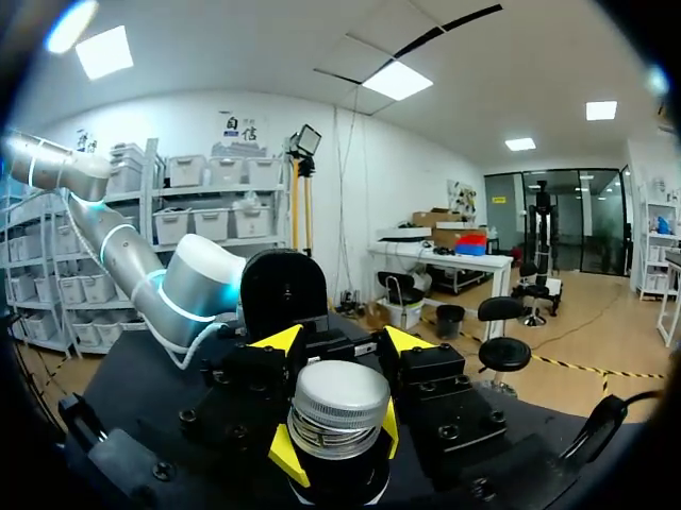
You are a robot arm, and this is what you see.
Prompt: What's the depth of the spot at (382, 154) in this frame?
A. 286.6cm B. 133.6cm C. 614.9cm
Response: A

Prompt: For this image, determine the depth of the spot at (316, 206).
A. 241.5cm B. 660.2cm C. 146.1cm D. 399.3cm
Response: A

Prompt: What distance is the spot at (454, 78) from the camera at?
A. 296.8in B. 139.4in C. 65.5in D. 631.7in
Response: C

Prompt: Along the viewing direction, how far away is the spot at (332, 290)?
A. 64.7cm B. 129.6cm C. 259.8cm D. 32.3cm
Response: C

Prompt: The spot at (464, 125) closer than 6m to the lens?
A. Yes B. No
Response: A

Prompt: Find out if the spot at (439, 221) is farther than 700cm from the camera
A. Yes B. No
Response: B

